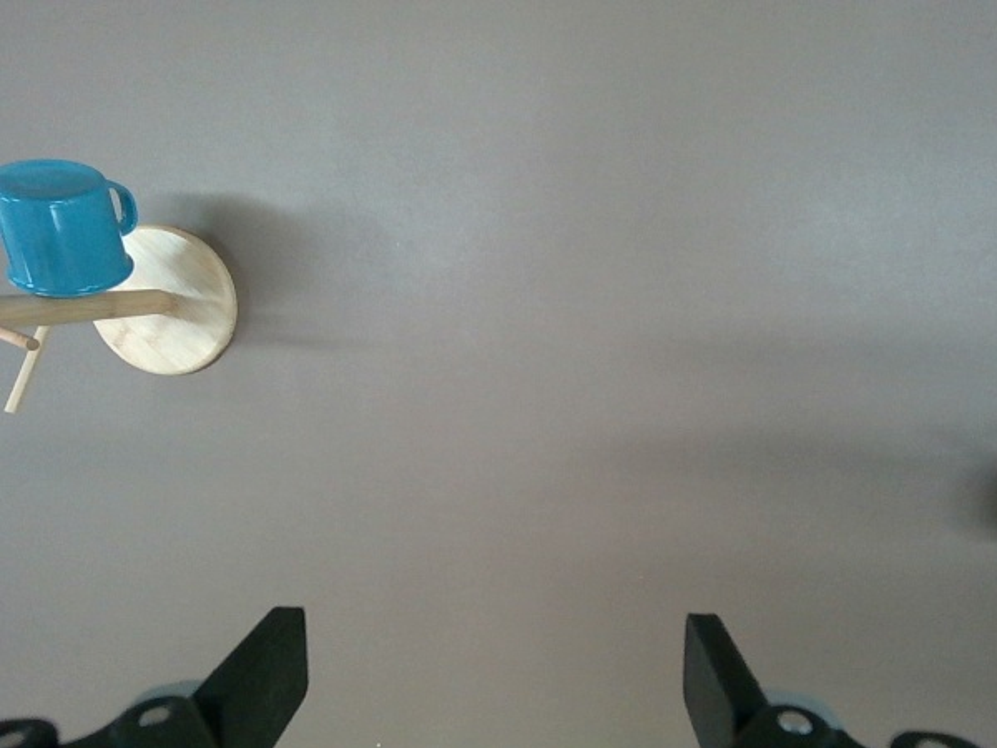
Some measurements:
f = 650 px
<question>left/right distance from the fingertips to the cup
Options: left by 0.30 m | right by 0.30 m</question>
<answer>left by 0.30 m</answer>
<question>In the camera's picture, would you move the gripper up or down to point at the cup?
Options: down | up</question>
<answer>up</answer>
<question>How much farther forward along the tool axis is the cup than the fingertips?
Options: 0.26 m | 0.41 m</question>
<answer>0.26 m</answer>
